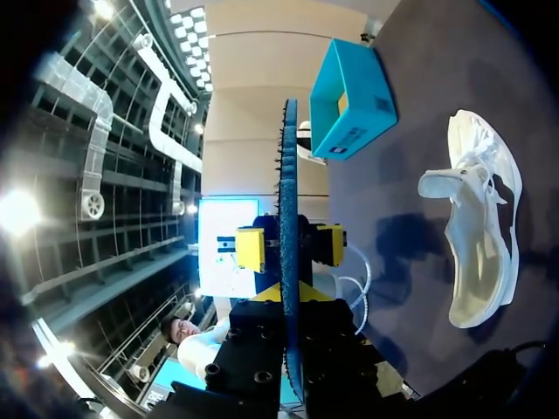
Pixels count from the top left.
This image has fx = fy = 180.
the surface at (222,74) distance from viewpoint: 166.9cm
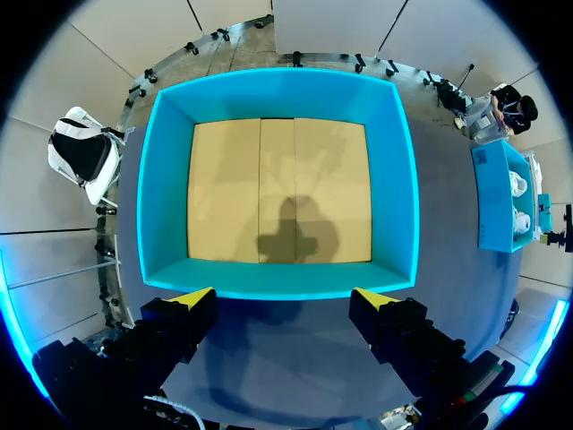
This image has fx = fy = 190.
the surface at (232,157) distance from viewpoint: 33.5cm
